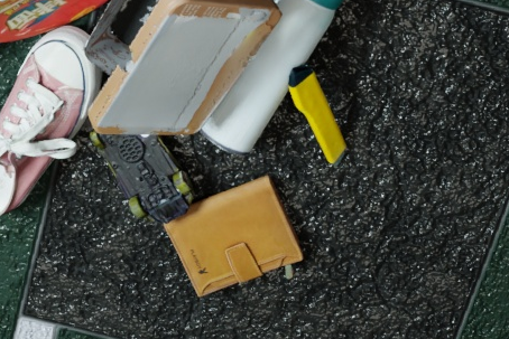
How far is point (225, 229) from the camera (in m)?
1.137
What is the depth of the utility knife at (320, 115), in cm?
108.5
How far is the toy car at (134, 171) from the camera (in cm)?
112.2
